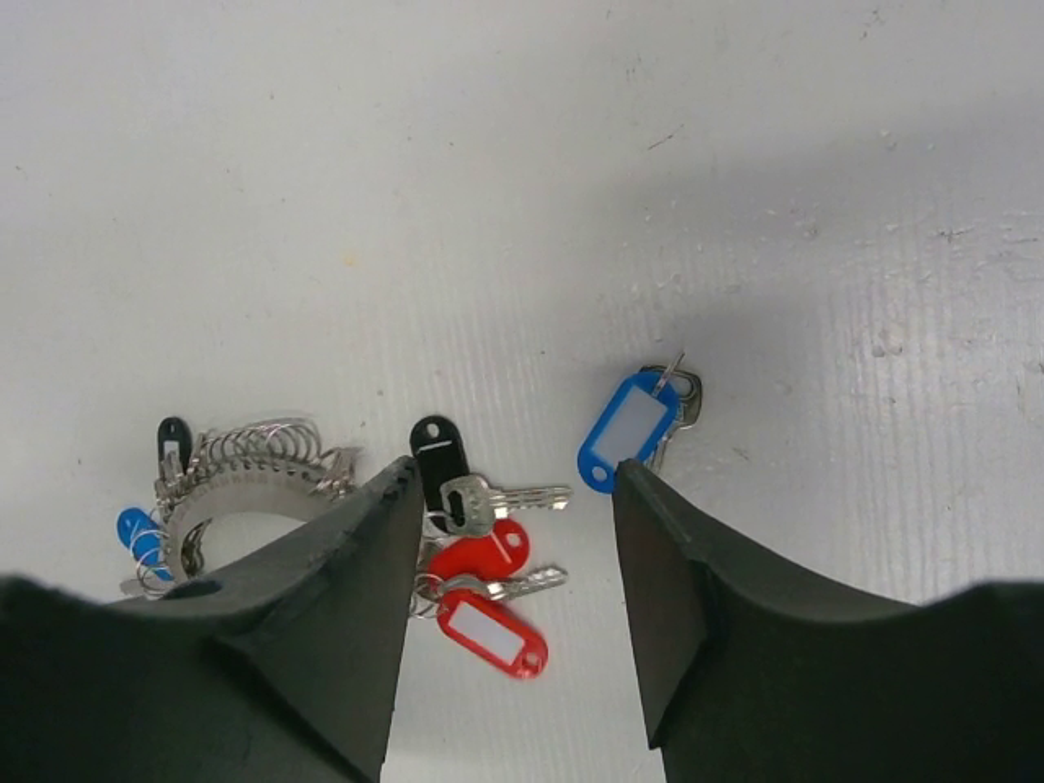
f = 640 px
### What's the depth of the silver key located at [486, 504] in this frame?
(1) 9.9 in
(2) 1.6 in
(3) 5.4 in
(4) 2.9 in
1

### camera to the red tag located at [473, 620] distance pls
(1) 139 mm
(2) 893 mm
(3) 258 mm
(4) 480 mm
3

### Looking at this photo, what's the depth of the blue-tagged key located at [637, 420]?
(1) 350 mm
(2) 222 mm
2

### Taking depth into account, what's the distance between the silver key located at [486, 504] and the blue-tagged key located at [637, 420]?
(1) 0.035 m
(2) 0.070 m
2

